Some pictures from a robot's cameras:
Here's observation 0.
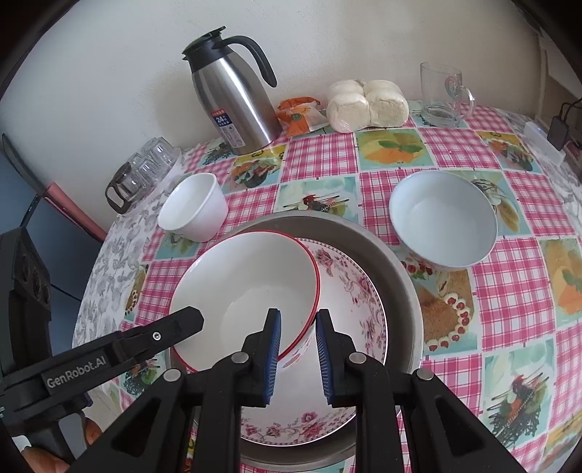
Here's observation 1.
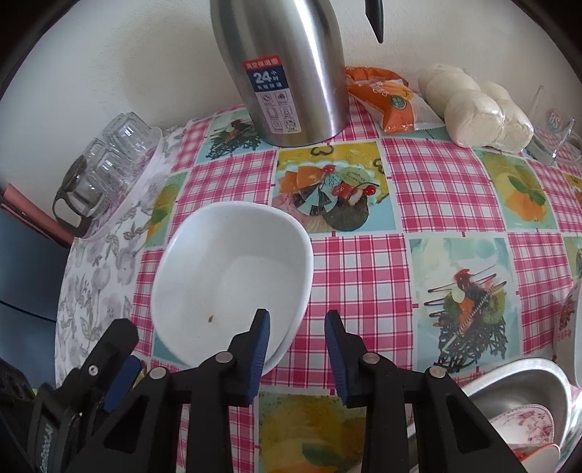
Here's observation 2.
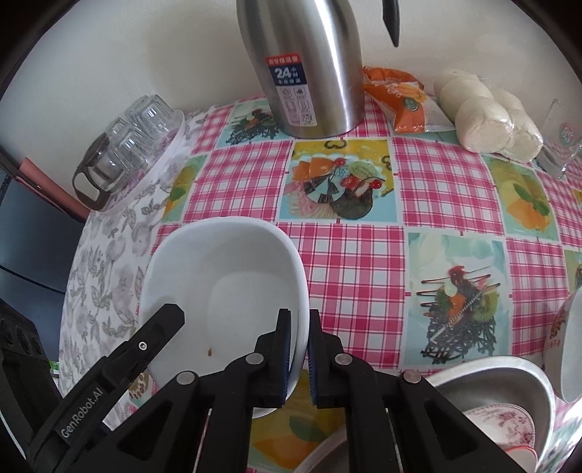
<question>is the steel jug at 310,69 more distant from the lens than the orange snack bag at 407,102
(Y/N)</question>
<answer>N.</answer>
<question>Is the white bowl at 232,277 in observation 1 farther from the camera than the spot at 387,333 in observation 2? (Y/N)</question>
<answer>Y.</answer>
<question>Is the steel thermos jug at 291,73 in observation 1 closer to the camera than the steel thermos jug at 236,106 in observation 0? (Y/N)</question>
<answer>Y.</answer>
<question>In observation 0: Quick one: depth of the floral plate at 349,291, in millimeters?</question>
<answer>184</answer>
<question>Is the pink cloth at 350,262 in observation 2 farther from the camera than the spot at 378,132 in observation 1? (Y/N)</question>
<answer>N.</answer>
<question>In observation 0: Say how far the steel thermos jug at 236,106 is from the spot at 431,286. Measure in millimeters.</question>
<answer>419</answer>
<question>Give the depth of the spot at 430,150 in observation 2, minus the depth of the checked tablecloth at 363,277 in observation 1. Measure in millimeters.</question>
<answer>34</answer>
